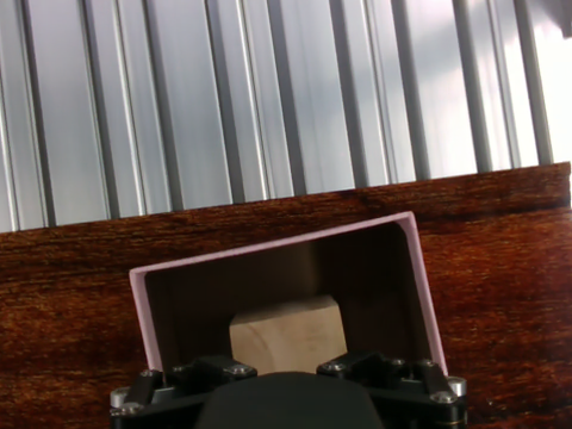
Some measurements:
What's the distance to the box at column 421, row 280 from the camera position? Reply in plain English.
Close to 27.6 centimetres.
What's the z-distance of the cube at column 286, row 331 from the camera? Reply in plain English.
The camera is 28.1 centimetres from the cube at column 286, row 331.
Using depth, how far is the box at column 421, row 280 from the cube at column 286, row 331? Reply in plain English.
Roughly 7.5 centimetres in a straight line.
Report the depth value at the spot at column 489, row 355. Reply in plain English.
Roughly 34.5 centimetres.
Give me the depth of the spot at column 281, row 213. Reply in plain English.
It's roughly 34.8 centimetres from the lens.
